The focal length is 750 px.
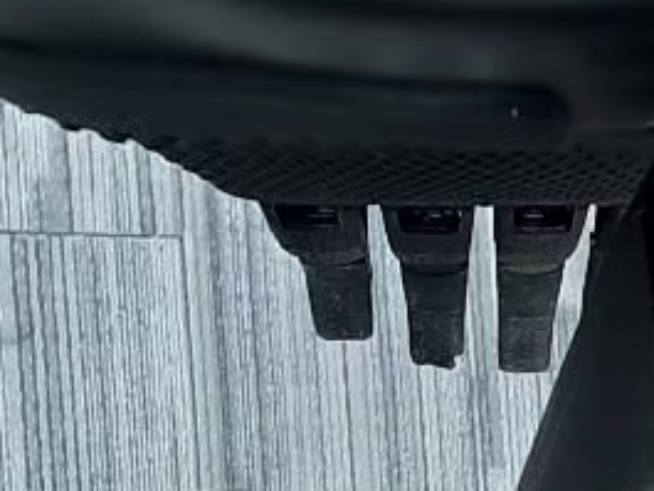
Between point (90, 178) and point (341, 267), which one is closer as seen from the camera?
point (341, 267)

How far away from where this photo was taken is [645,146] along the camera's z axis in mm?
66

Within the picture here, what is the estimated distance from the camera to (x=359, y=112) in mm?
66

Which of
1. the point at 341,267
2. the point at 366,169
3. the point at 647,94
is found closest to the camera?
the point at 647,94

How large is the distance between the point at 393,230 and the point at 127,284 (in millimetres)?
488

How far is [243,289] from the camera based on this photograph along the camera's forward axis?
0.599 meters

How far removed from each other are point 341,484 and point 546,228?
50.1 cm

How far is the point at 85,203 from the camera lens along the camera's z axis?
0.597m

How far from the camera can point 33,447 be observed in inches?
22.22

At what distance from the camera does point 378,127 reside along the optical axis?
67mm

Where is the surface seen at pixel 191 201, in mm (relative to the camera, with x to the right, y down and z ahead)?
(-96, -31, 606)

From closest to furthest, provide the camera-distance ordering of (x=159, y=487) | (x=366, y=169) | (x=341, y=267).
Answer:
(x=366, y=169) → (x=341, y=267) → (x=159, y=487)

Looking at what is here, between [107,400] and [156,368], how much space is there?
0.039m

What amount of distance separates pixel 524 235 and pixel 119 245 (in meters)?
0.502

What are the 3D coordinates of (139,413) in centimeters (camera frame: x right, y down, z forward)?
(-13.2, 12.3, 57.6)

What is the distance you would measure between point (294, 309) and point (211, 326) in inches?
2.44

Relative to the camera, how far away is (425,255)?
0.136 metres

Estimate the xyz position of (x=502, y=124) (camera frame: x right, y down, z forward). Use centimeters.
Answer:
(1.5, -1.0, 6.3)

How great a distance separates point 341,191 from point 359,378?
1.697ft

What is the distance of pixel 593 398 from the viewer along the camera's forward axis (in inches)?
2.24

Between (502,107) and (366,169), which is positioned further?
(366,169)

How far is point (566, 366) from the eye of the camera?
6.2cm

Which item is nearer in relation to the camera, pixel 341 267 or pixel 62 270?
pixel 341 267
